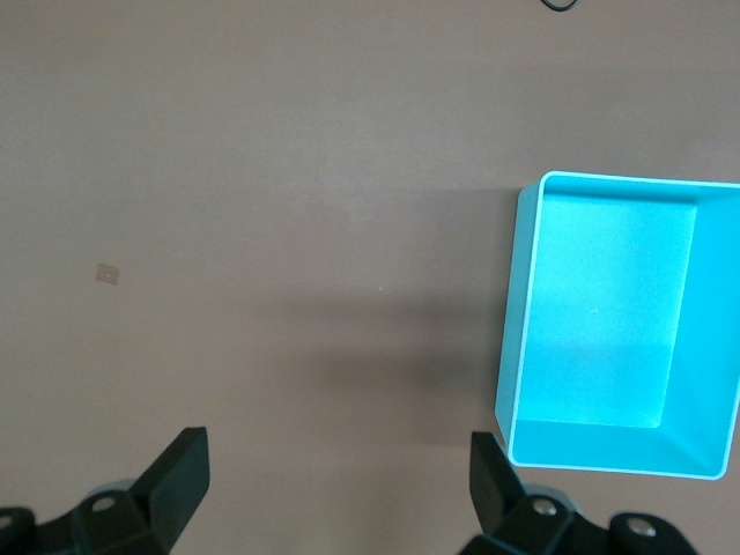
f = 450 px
The distance between the lens and the spot at pixel x=490, y=415 is 23.0 in.
The vector from the spot at pixel x=490, y=415 to the spot at pixel x=717, y=322 has a length of 11.1 in.
Between the spot at pixel x=717, y=322 and the spot at pixel x=598, y=408, the greater distance from the camera belongs to the spot at pixel x=598, y=408.
Along the camera's viewing axis, the spot at pixel x=433, y=199 is 21.7 in out.
By my estimate, the spot at pixel x=590, y=204 is 21.4 in from the camera.
